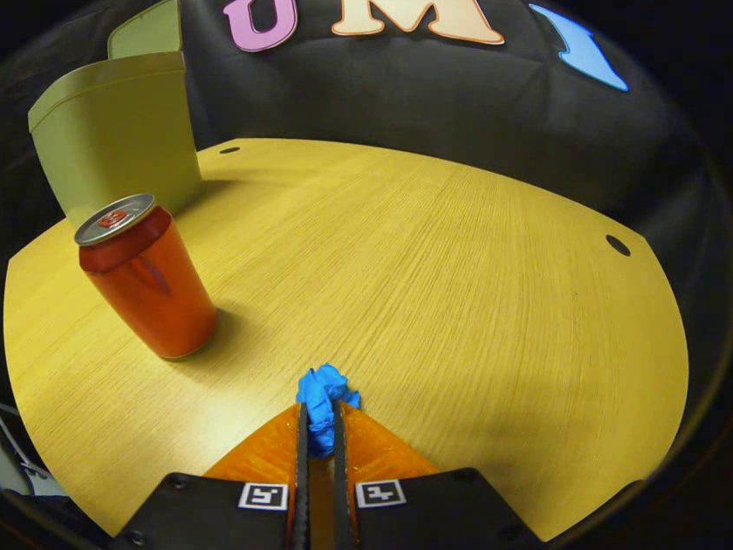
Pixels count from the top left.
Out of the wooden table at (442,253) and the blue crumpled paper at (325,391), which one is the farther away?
The wooden table.
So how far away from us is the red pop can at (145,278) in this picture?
Approximately 11.7 centimetres.
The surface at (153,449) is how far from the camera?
Approximately 10.6 centimetres.
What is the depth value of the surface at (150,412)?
Approximately 12.6 centimetres.
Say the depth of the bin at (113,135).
Approximately 17.1 centimetres.
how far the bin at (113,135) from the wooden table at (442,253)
Approximately 39.4 centimetres.
